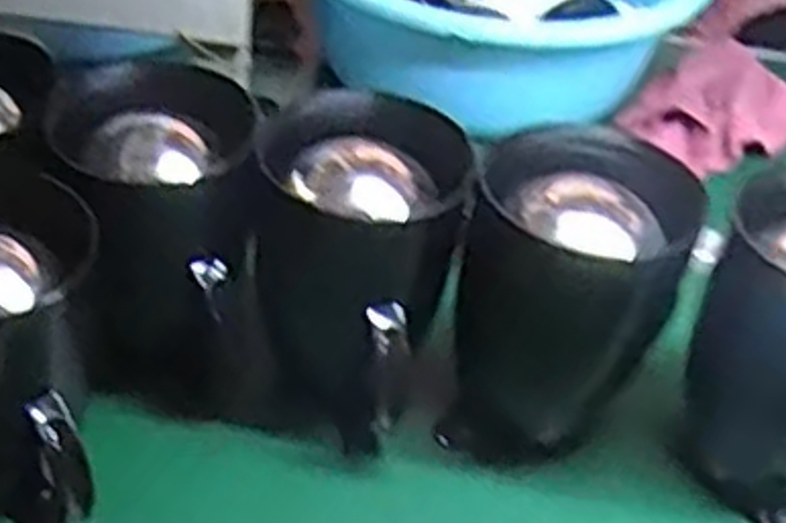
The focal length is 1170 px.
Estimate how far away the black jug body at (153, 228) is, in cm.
72.7
